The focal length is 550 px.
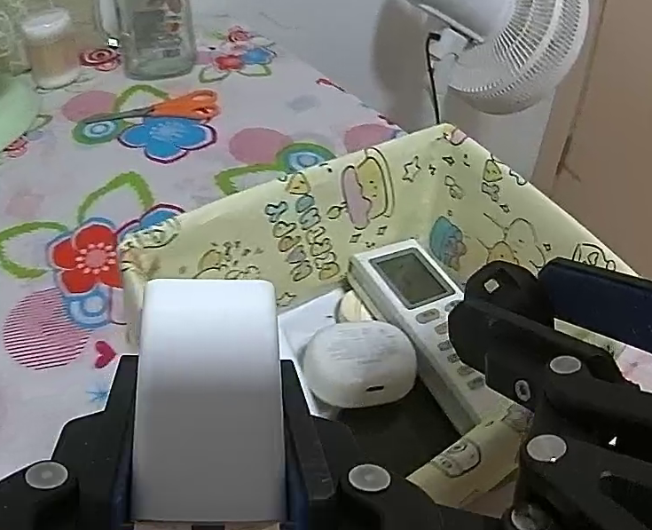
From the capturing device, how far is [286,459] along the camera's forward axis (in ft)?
0.294

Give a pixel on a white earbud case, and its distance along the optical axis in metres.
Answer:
[359, 353], 0.250 metres

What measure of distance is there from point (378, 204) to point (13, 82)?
420 millimetres

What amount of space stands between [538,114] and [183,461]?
4.601 ft

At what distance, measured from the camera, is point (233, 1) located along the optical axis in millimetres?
660

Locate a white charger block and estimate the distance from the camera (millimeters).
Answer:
(206, 393), 90 millimeters

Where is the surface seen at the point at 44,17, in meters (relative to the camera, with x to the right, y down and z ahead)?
(-0.284, -0.261, 0.472)

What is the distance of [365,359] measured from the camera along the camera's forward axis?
0.248m

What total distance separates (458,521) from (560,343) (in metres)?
0.055

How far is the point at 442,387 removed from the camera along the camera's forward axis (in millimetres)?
253

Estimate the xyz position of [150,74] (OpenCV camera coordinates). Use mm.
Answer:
(-174, -195, 511)

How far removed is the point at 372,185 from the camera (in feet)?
0.925

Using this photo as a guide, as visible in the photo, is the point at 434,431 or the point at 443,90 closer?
the point at 434,431

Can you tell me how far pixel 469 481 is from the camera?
0.160 meters

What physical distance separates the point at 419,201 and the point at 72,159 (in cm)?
29.1

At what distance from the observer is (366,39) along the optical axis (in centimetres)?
84.1

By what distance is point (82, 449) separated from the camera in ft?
0.263

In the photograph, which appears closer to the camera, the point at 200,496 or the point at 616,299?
the point at 200,496

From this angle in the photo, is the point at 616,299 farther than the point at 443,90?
No
